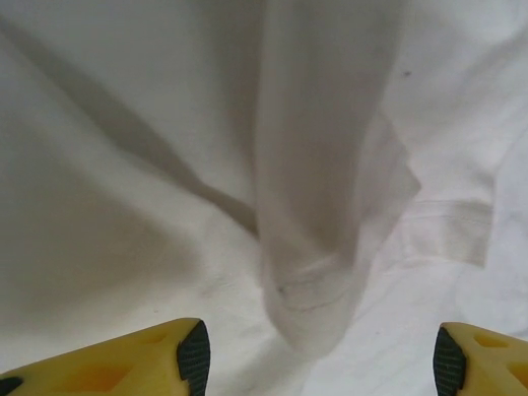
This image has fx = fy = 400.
Only counting the approach direction, the folded sleeve at column 325, row 253 is forward of the fingertip plane by 4.4 centimetres.
